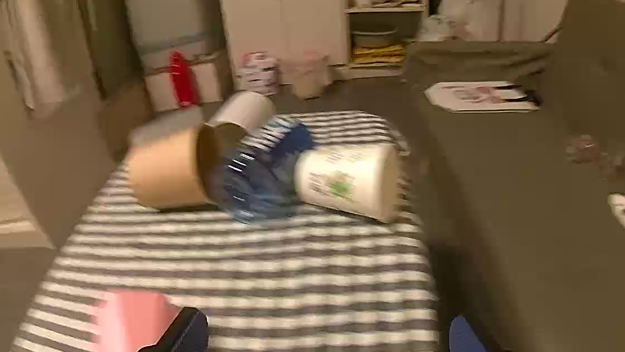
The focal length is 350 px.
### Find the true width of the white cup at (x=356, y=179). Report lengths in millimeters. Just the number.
58

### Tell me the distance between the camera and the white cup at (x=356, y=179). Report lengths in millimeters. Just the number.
290

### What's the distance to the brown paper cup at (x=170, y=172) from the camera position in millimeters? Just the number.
315

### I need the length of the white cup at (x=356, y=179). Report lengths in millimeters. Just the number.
95

